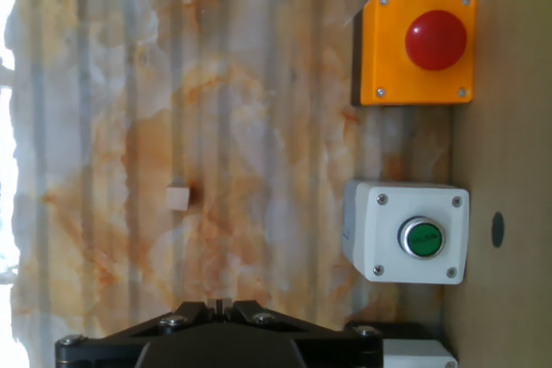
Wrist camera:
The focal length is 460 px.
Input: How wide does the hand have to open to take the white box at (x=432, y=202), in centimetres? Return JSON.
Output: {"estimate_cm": 9.2}
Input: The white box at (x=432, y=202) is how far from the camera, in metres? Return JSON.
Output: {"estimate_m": 0.333}
